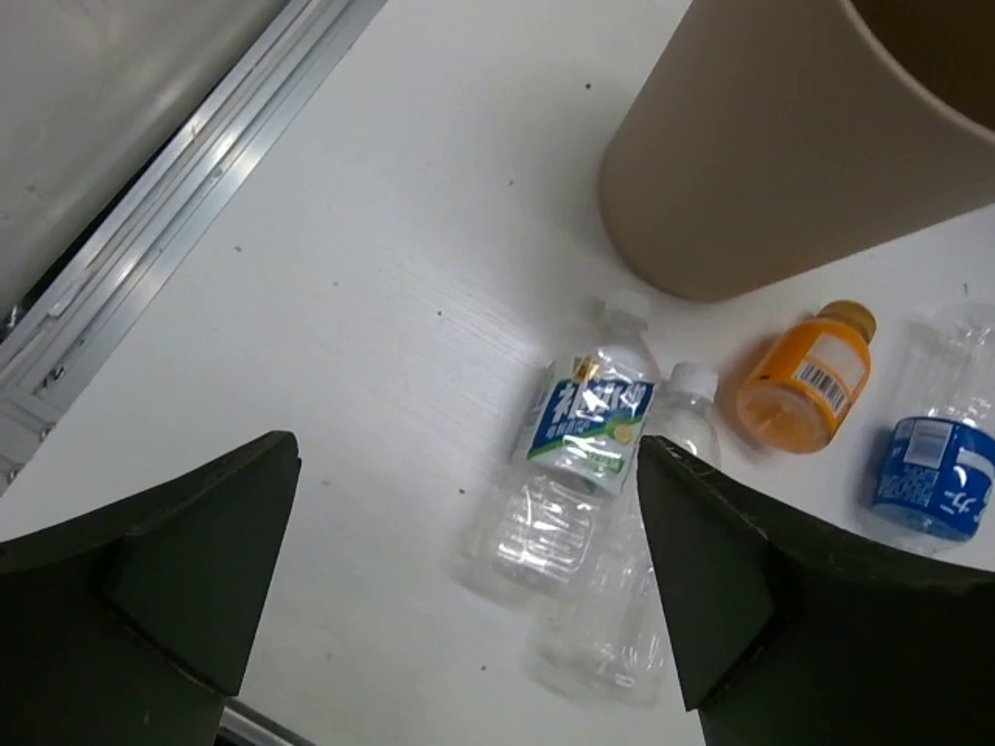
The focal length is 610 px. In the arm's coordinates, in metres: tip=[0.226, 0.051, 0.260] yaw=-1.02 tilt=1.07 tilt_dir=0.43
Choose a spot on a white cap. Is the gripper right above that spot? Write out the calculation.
White cap: pixel (695, 379)
Going straight down, the gripper lands at: (398, 469)
Error right in the image: about 0.184 m
Error up in the image: about 0.056 m
Image right, in the arm's axes = (cos(yaw), sin(yaw)) = (cos(-1.02), sin(-1.02)) = (0.523, -0.852)
Image up, in the arm's axes = (-sin(yaw), cos(yaw)) = (0.852, 0.523)
Move = error right * image right + error up * image up = 0.184 * (0.523, -0.852) + 0.056 * (0.852, 0.523) = (0.144, -0.127) m
Goal = tip + move = (0.226, 0.051) + (0.144, -0.127) = (0.370, -0.076) m
Length of the move = sqrt(0.144^2 + (-0.127)^2) = 0.192 m
Lined up (within 0.02 m)? 0.192 >= 0.02, so no
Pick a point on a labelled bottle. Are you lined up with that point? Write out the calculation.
Labelled bottle: pixel (799, 395)
Going straight down, the gripper lands at: (398, 469)
Error right in the image: about 0.243 m
Error up in the image: about 0.044 m
Image right, in the arm's axes = (cos(yaw), sin(yaw)) = (cos(-1.02), sin(-1.02)) = (0.523, -0.852)
Image up, in the arm's axes = (-sin(yaw), cos(yaw)) = (0.852, 0.523)
Move = error right * image right + error up * image up = 0.243 * (0.523, -0.852) + 0.044 * (0.852, 0.523) = (0.165, -0.184) m
Goal = tip + move = (0.226, 0.051) + (0.165, -0.184) = (0.391, -0.133) m
Length of the move = sqrt(0.165^2 + (-0.184)^2) = 0.247 m
Lined up (within 0.02 m)? 0.247 >= 0.02, so no
